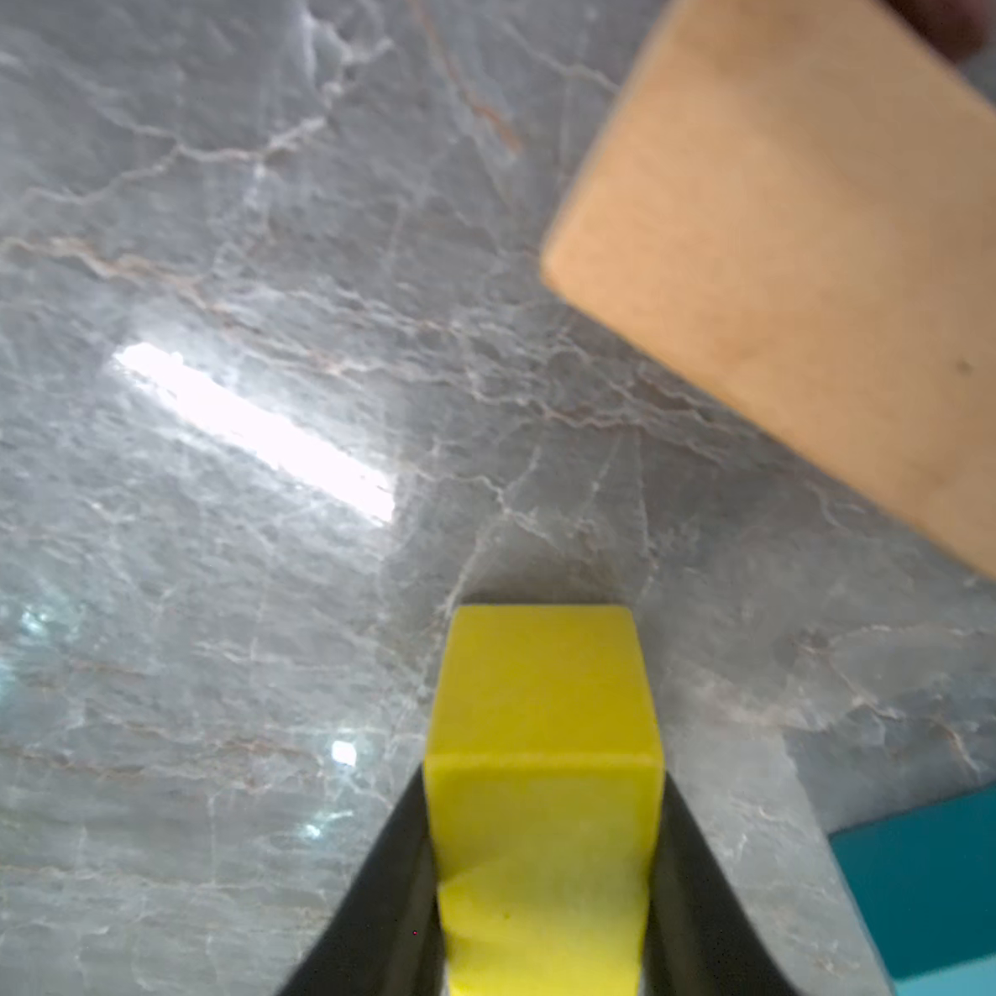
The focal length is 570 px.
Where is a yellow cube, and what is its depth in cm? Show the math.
Position in the image: (545, 767)
Edge pixels: (427, 800), (660, 800)
Span in pixels = 660 − 427 = 233 px
True span ≈ 2.9 cm
Distance = focal length × true span / span in pixels = 570 × 2.9 / 233 = 7.1 cm
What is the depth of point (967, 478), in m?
0.059
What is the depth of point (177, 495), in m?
0.089
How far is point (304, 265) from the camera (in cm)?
7.6
